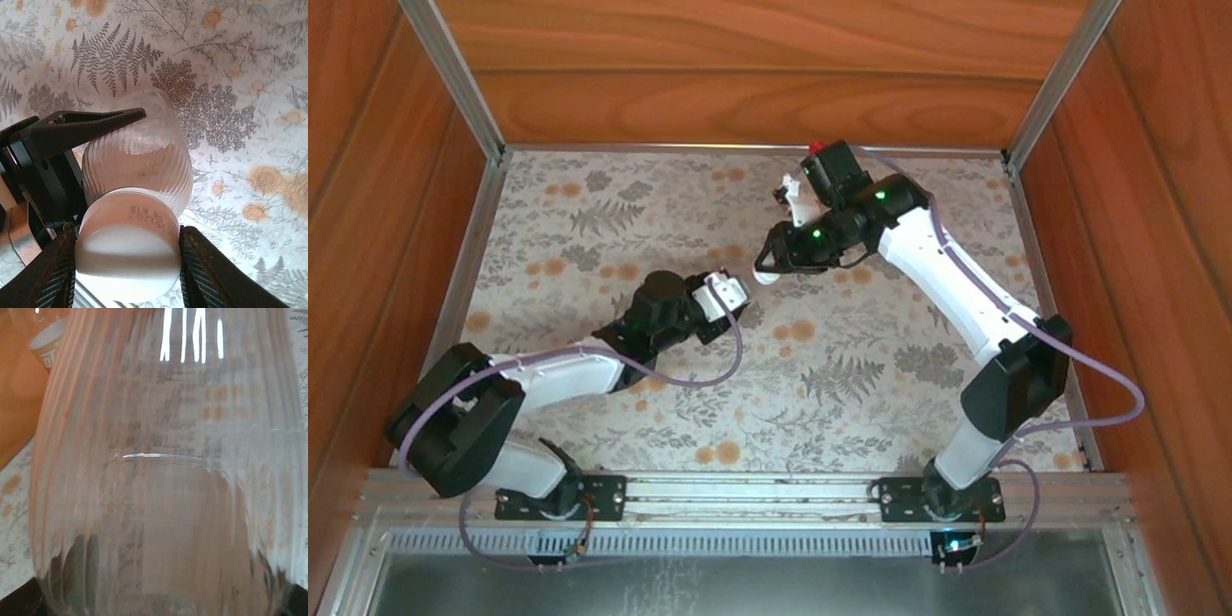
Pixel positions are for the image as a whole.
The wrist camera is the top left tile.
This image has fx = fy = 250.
Can you tell me the distance from the gripper's fingers to the white cap at (127, 242)?
1.1 centimeters

